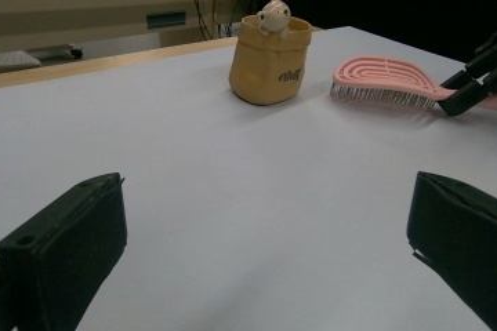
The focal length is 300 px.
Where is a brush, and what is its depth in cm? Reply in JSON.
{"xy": [373, 79], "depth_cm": 33.4}
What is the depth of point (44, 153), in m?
0.237
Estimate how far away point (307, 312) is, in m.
0.155
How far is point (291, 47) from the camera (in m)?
0.297
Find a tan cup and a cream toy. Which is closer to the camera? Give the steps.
Tan cup: pixel (265, 76), depth ≈ 30.6 cm
Cream toy: pixel (274, 17), depth ≈ 26.6 cm
Depths: 26.6 < 30.6
Answer: cream toy
